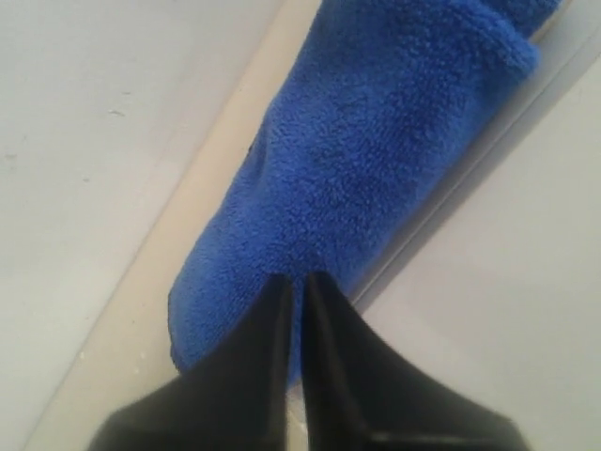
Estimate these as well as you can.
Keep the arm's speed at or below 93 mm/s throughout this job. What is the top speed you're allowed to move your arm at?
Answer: 93 mm/s
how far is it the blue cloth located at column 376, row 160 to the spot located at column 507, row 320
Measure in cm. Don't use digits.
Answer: six centimetres
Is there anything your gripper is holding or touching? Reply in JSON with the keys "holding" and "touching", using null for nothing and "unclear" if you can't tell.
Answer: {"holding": null, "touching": "unclear"}
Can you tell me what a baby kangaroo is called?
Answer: A baby kangaroo is called a joey.
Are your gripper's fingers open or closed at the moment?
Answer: Your gripper looks closed or very nearly closed.
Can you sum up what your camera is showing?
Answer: A fuzzy blue cloth lies across a pale surface between whitish areas, with dark gripper fingers reaching in from the bottom.
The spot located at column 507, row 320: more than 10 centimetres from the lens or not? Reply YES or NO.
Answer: YES
